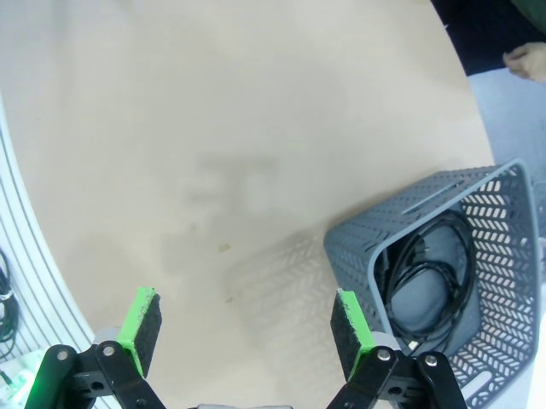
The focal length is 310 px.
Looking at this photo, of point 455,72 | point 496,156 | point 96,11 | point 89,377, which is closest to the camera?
point 89,377

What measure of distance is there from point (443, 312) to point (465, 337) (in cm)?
9.3

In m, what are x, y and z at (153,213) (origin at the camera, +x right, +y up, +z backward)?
(-0.125, -0.002, -0.306)

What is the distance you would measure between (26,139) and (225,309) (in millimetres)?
306

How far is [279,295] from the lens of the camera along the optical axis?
33.8 centimetres

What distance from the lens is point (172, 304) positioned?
318mm

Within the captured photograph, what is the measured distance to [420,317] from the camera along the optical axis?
374 mm

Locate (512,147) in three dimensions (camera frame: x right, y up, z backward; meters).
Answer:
(1.426, 0.378, -1.431)

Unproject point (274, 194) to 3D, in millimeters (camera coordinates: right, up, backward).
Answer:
(1, 17, -327)

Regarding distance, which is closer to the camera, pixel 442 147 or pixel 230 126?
pixel 230 126

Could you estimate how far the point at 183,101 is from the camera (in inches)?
11.87

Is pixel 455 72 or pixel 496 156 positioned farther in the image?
pixel 496 156

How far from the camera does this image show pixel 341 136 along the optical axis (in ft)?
1.099

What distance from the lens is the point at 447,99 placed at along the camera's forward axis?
0.358 m

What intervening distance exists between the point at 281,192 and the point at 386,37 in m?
0.244

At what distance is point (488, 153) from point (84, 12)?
0.578 metres

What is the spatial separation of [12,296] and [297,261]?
0.361 meters

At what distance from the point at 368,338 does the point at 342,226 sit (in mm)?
243

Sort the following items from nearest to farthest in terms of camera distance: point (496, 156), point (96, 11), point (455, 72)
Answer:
point (96, 11), point (455, 72), point (496, 156)

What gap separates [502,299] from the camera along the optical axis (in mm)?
341

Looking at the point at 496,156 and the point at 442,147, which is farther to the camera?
the point at 496,156

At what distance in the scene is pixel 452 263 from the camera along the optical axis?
0.376 metres

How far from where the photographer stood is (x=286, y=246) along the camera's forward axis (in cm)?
33.5
